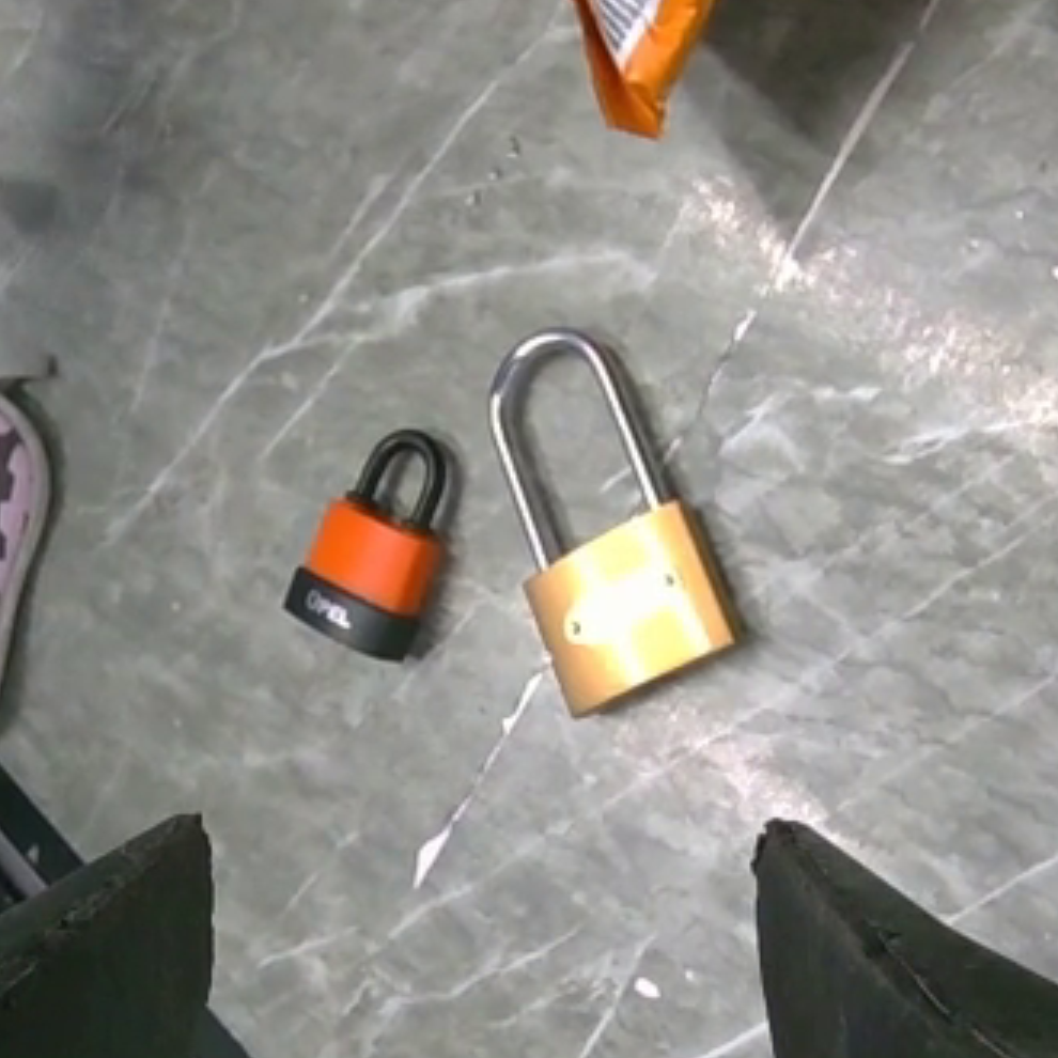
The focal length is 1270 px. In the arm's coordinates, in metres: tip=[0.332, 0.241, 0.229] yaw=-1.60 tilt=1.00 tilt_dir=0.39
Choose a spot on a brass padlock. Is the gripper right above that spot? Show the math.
Brass padlock: at (626, 607)
Spot straight below the gripper: (957, 760)
Offset right in the picture ≈ -0.088 m
Offset up in the picture ≈ 0.042 m
Picture right, in the arm's axes = (cos(yaw), sin(yaw)) = (cos(-1.60), sin(-1.60)) = (-0.029, -1.000)
Picture up, in the arm's axes = (-sin(yaw), cos(yaw)) = (1.000, -0.029)
Move = offset right * picture right + offset up * picture up = -0.088 * (-0.029, -1.000) + 0.042 * (1.000, -0.029) = (0.045, 0.087) m
Goal = tip + move = (0.332, 0.241) + (0.045, 0.087) = (0.377, 0.328) m
Length of the move = sqrt(0.045^2 + 0.087^2) = 0.098 m
Lined up (within 0.02 m)? 0.098 >= 0.02, so no
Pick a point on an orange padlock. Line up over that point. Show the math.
Orange padlock: at (363, 581)
Spot straight below the gripper: (957, 760)
Offset right in the picture ≈ -0.181 m
Offset up in the picture ≈ 0.054 m
Picture right, in the arm's axes = (cos(yaw), sin(yaw)) = (cos(-1.60), sin(-1.60)) = (-0.029, -1.000)
Picture up, in the arm's axes = (-sin(yaw), cos(yaw)) = (1.000, -0.029)
Move = offset right * picture right + offset up * picture up = -0.181 * (-0.029, -1.000) + 0.054 * (1.000, -0.029) = (0.059, 0.179) m
Goal = tip + move = (0.332, 0.241) + (0.059, 0.179) = (0.391, 0.420) m
Length of the move = sqrt(0.059^2 + 0.179^2) = 0.188 m
Lined up to begin with (within 0.02 m)? 0.188 >= 0.02, so no
